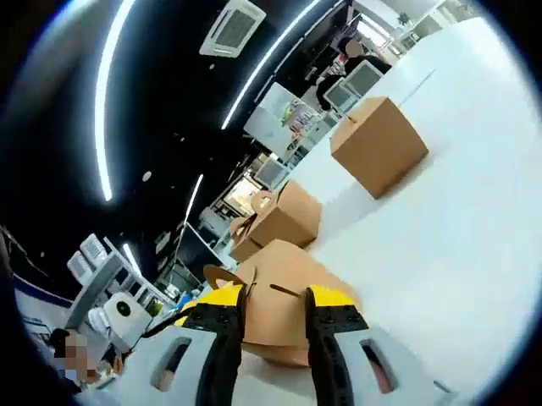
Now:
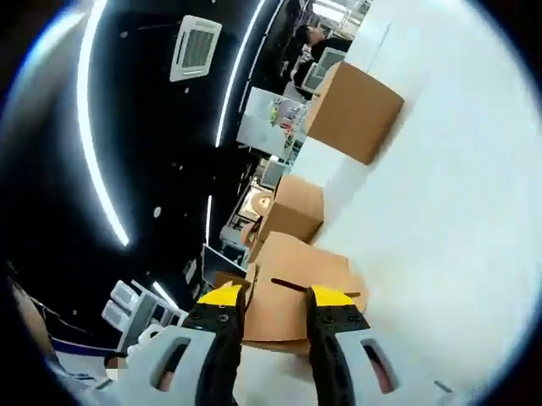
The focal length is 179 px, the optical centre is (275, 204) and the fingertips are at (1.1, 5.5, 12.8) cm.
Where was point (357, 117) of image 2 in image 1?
[382, 154]
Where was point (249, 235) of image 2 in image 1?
[237, 228]
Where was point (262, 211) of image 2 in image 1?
[259, 210]
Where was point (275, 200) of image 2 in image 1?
[277, 204]
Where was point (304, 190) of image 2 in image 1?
[305, 202]
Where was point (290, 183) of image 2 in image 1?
[293, 192]
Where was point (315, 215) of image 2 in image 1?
[311, 229]
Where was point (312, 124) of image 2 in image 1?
[340, 146]
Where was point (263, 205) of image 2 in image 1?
[261, 205]
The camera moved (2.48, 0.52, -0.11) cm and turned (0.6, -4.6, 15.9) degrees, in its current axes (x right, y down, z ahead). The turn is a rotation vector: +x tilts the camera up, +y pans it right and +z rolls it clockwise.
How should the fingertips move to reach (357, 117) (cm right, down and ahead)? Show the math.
Same point in image 1: (382, 154)
Lens distortion: too large to triangulate
Estimated depth: about 16.0 cm
Right of the camera: about 8.8 cm
Down from the camera: about -9.3 cm
Offset = (right, down, depth) - fingertips = (8.8, -9.3, 16.0) - (1.1, 5.5, 12.8) = (7.7, -14.8, 3.2) cm
If I closed now, would that point be between the fingertips? no
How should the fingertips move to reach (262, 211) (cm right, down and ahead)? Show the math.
Same point in image 1: (259, 210)
Lens distortion: small
Corrected for the turn = (259, 210) rotated by (-0.6, 4.6, -15.9) degrees = (276, 214)
Shift in x = 276 - 262 = 14 px
Pixels from centre = 276 - 275 = 1 px
Depth = (focal length * move right - pixels from centre * move ahead) / shift = (179 * 2.48 - 1 * (-0.11)) / 14 = (443.92 - (-0.11)) / 14 = 444.03 / 14 = 31.7 cm
Right of the camera = (x - centre x) * depth / focal length = (262 - 275) * 31.7 / 179 = -2.3 cm
Down from the camera = (y - centre y) * depth / focal length = (211 - 204) * 31.7 / 179 = 1.2 cm
Offset = (right, down, depth) - fingertips = (-2.3, 1.2, 31.7) - (1.1, 5.5, 12.8) = (-3.4, -4.3, 18.9) cm
If I closed now, would that point be between the fingertips? no
